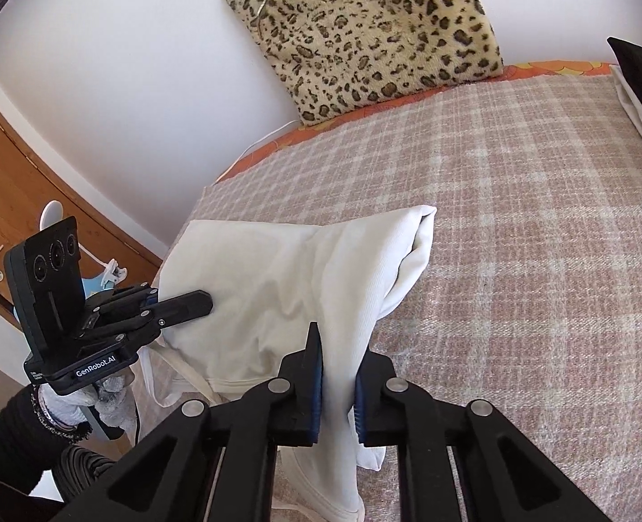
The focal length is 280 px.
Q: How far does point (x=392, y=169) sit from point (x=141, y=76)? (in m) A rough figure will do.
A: 0.70 m.
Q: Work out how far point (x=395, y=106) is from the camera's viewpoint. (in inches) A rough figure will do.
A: 13 in.
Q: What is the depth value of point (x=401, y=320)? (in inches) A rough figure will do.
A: 8 in.
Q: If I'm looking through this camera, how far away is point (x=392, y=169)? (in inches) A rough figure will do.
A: 12 in.
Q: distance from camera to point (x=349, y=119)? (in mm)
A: 386 mm.
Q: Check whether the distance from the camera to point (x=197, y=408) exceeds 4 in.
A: No.
